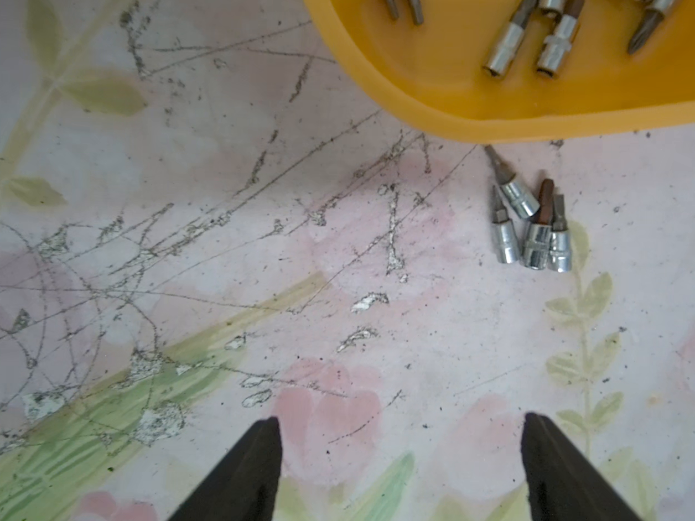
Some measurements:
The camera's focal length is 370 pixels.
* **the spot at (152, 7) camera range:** 0.145 m
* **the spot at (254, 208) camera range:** 0.168 m
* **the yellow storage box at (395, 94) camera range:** 0.088 m
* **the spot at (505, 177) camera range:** 0.151 m
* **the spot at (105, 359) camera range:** 0.195 m
